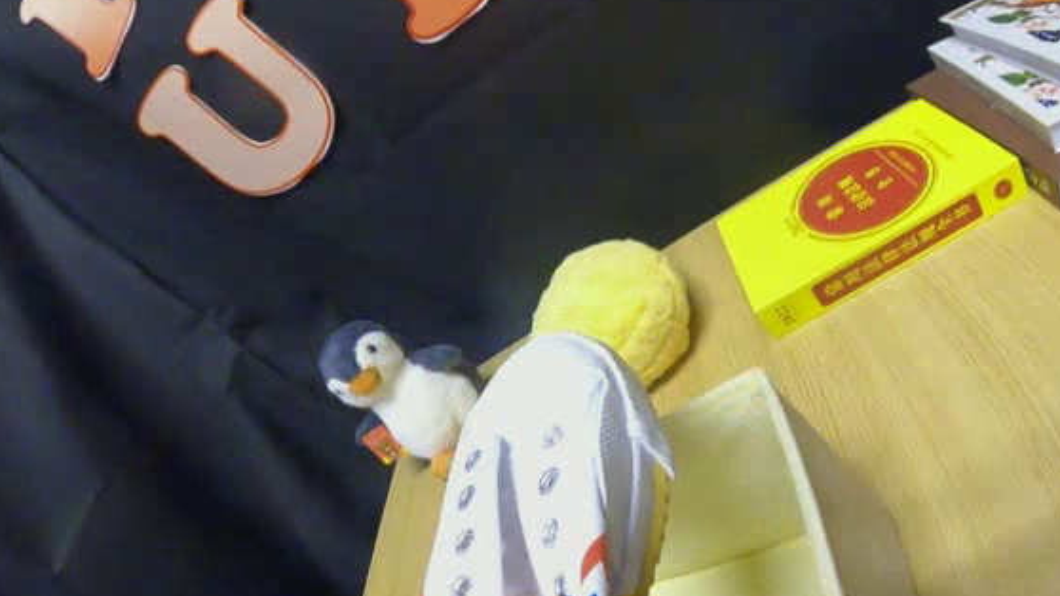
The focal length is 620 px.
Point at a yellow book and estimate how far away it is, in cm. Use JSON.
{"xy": [918, 175], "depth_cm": 46.8}
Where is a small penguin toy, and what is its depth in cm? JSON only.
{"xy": [411, 390], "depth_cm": 68.0}
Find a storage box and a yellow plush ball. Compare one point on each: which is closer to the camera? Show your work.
Storage box: pixel (783, 579), depth ≈ 33.7 cm
Yellow plush ball: pixel (614, 298), depth ≈ 52.9 cm
Depths: 33.7 < 52.9
Answer: storage box
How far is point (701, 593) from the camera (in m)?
0.37
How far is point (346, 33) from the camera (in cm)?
64.4
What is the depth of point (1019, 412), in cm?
31.5
